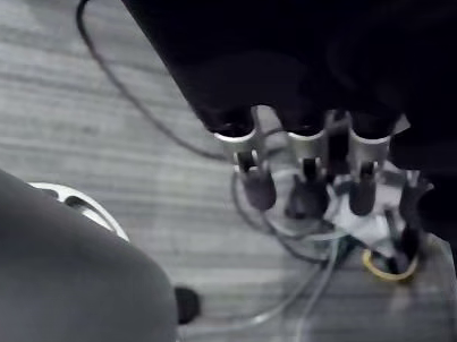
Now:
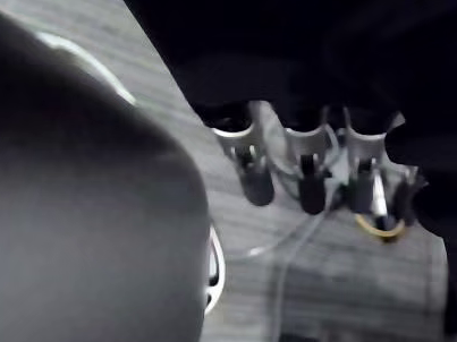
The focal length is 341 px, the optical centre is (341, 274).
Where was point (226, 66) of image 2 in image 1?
on the gripper
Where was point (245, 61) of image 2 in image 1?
on the gripper
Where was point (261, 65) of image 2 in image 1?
on the gripper
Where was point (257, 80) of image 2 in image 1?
on the gripper
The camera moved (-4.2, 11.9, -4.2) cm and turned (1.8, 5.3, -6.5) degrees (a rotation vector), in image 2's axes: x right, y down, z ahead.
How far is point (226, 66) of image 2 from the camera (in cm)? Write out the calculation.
Same point in image 1: it moves with the camera, so can't triangulate
Depth ≈ 8.2 cm
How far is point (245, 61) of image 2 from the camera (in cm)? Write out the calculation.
Same point in image 1: it moves with the camera, so can't triangulate
Depth ≈ 7.9 cm
